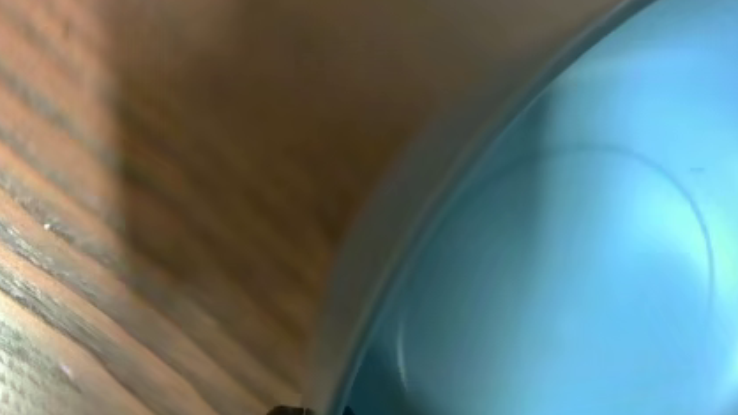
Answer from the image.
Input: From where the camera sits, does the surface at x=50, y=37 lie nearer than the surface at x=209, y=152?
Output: Yes
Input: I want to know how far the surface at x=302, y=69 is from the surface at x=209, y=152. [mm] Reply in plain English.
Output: The surface at x=302, y=69 and the surface at x=209, y=152 sit about 36 millimeters from each other.
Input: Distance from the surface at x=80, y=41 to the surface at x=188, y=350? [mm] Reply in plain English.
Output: The vector from the surface at x=188, y=350 to the surface at x=80, y=41 has a length of 88 millimeters.
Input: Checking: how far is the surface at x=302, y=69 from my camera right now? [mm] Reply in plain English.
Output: The surface at x=302, y=69 has a depth from the camera of 166 millimeters.
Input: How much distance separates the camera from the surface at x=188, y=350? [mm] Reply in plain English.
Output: Seen from the camera, the surface at x=188, y=350 lies at a depth of 159 millimeters.
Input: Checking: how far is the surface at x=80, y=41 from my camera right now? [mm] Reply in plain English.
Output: From the lens, the surface at x=80, y=41 is about 137 millimeters away.
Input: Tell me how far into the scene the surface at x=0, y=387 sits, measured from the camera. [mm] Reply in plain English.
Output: The distance from the camera to the surface at x=0, y=387 is 136 millimeters.
